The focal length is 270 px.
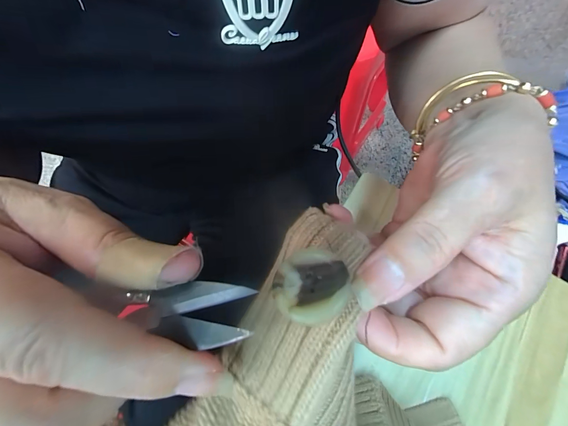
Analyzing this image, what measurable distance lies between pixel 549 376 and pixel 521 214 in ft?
0.747

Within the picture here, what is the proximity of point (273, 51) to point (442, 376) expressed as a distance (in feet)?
0.898

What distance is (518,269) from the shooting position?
0.316 feet

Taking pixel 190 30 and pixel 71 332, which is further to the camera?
pixel 190 30

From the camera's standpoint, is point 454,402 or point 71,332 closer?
point 71,332

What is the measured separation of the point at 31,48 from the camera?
132mm

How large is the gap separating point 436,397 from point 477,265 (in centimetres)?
18.7

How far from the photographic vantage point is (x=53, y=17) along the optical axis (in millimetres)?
127

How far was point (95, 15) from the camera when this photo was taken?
130 mm

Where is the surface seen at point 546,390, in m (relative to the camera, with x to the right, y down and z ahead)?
(0.216, 0.146, 0.225)

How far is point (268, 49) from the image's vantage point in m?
0.142

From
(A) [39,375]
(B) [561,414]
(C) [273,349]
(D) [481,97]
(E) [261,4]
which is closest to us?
(A) [39,375]

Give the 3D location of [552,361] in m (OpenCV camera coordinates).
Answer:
(0.226, 0.125, 0.230)

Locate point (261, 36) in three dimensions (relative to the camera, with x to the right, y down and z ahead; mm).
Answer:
(-11, -88, 136)

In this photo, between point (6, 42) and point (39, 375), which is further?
point (6, 42)

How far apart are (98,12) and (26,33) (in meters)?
0.035

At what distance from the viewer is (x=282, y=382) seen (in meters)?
0.086

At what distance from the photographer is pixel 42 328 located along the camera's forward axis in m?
0.066

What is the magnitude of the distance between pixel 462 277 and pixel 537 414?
0.222 metres

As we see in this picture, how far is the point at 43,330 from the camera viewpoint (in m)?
0.066

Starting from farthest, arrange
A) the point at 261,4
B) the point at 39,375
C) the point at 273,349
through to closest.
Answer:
the point at 261,4 > the point at 273,349 > the point at 39,375

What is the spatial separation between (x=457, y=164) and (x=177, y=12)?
143mm

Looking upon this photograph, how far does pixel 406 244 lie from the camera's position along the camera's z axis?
0.096 metres
